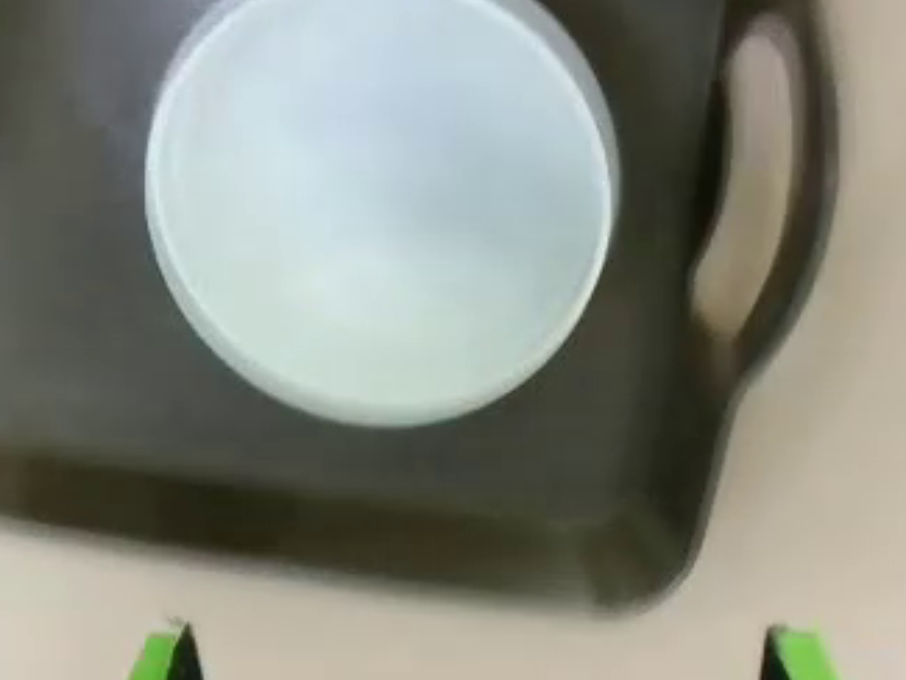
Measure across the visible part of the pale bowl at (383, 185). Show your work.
True span ≈ 11.5 cm
Edge pixels: (146, 185), (620, 185)
Span in the image = 620 − 146 = 474 px
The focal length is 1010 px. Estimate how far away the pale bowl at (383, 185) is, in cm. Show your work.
Depth = focal length × true span ÷ span in the image = 1010 × 11.5 ÷ 474 = 24.5 cm
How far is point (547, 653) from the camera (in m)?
0.373
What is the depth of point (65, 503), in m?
0.343
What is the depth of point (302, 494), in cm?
34.5
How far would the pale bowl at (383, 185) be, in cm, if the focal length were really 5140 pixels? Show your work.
Depth = focal length × true span ÷ span in the image = 5140 × 11.5 ÷ 474 = 124.7 cm
